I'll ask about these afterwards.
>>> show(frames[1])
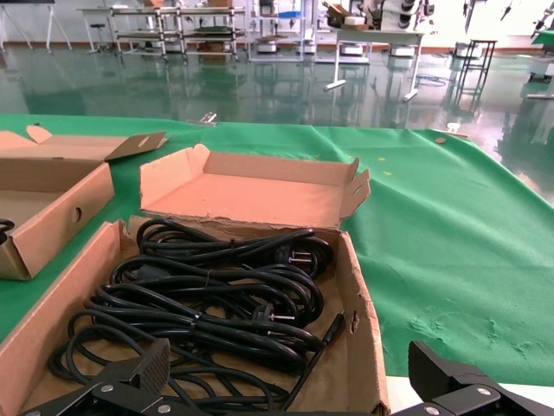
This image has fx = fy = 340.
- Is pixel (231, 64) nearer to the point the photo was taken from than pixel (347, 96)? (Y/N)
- N.
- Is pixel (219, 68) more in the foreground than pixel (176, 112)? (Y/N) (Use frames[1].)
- N.
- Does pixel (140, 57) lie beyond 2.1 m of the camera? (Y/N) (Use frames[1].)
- Y.
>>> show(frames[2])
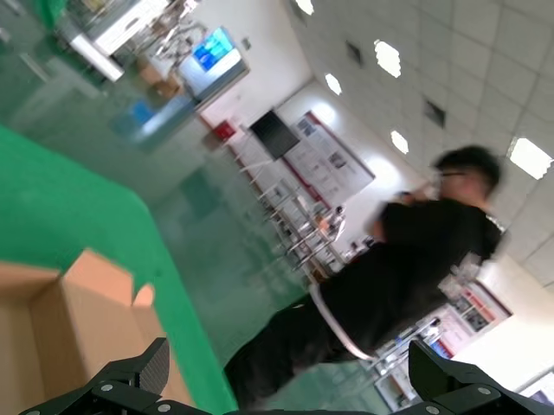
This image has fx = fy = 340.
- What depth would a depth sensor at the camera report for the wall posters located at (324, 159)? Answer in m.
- 6.31 m.
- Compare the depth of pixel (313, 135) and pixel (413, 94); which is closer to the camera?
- Pixel (413, 94).
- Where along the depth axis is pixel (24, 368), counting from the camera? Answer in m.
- 0.38 m.
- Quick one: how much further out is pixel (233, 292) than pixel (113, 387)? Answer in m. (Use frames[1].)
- 0.21 m.
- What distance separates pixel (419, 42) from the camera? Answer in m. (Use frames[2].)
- 3.95 m.
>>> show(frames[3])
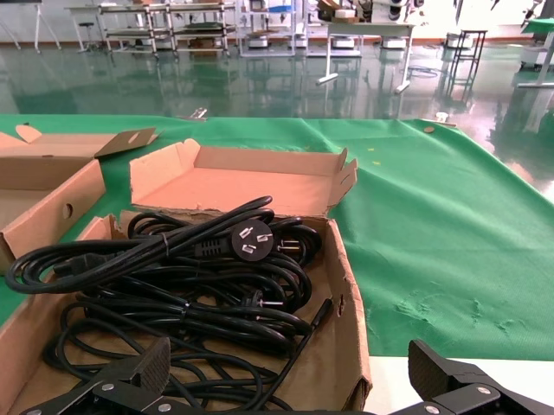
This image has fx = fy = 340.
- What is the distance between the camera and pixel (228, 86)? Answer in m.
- 3.40 m.
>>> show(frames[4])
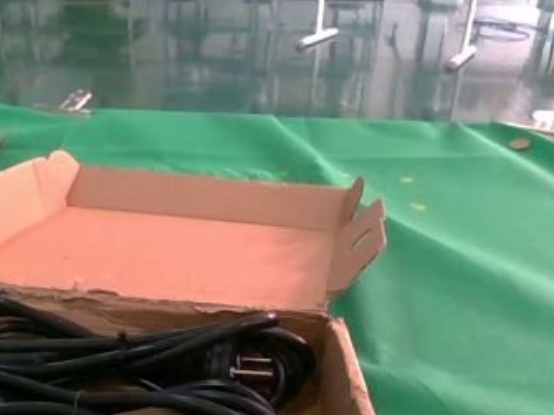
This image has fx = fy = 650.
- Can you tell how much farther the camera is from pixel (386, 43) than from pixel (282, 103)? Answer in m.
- 0.79 m.
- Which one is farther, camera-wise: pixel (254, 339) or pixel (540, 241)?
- Pixel (540, 241).
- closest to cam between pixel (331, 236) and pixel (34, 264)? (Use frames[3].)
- Pixel (34, 264).
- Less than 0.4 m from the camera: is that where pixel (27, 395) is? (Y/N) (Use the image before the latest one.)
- Y.
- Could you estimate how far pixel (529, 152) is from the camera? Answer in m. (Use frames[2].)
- 3.56 m.
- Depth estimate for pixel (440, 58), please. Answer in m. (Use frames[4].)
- 3.52 m.
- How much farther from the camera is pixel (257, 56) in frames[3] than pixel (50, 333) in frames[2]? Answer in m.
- 3.93 m.
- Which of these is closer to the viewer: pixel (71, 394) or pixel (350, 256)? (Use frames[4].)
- Pixel (71, 394).
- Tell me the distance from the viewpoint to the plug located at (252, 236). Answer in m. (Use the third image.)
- 0.30 m.
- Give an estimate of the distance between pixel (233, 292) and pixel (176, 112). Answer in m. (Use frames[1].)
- 2.89 m.
